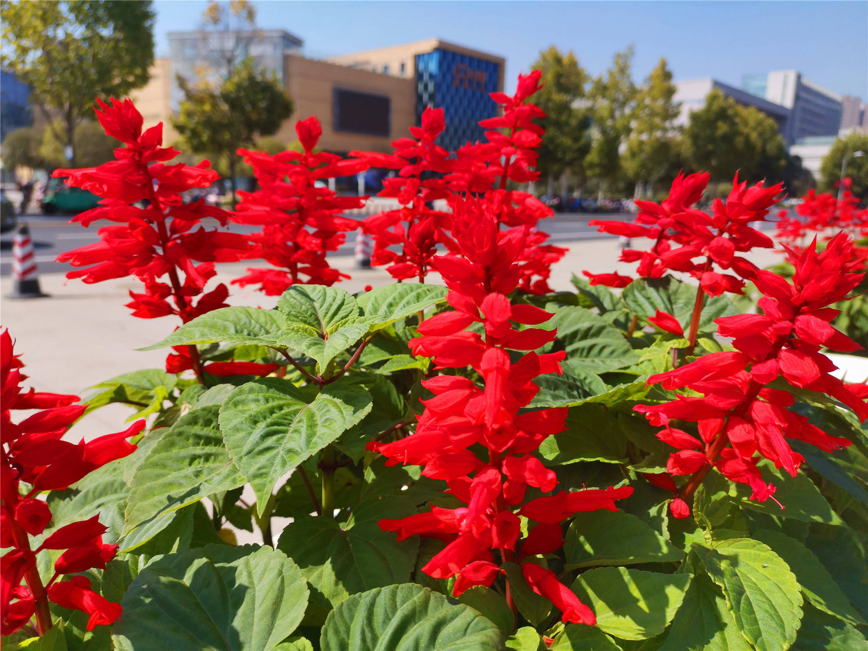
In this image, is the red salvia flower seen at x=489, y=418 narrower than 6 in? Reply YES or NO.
YES
